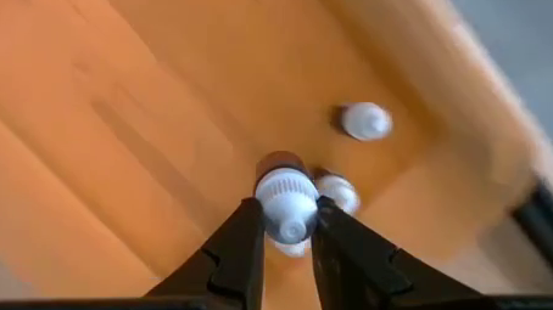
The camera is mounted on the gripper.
<question>How far back from the lens is the small bottle @ (285,204)? In m, please.</question>
<answer>0.104 m</answer>
<question>Could you tell me how far apart the small bottle @ (285,204) and the surface at (448,74) really are? In m, please.</question>
<answer>0.114 m</answer>
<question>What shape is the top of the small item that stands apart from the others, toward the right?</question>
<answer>It is rounded, looking roughly circular.</answer>
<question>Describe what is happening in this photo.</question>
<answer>A black gripper is holding or closing on a small object with a ridged white cap and a reddish-brown body. Other small items with whitish tops are close by, over an orange-tan surface with a raised edge. The picture is rather blurry, and greyish areas show beyond the edge.</answer>
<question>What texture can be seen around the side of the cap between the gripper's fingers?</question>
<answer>It has fine vertical ridges around its side.</answer>
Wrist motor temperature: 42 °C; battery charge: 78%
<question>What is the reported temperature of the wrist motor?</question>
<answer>42 °C</answer>
